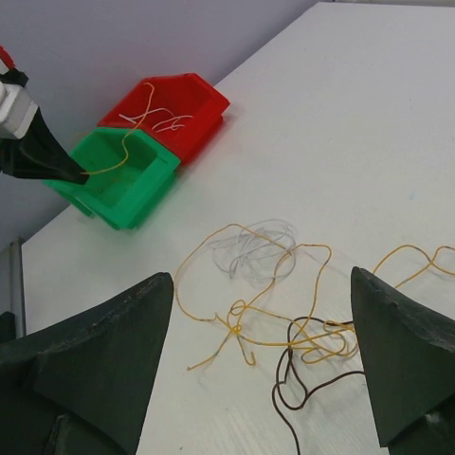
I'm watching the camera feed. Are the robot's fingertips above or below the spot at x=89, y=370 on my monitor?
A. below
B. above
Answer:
B
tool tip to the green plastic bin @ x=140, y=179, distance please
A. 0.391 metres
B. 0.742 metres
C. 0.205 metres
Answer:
A
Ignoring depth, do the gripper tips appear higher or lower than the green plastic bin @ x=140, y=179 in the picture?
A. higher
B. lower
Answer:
B
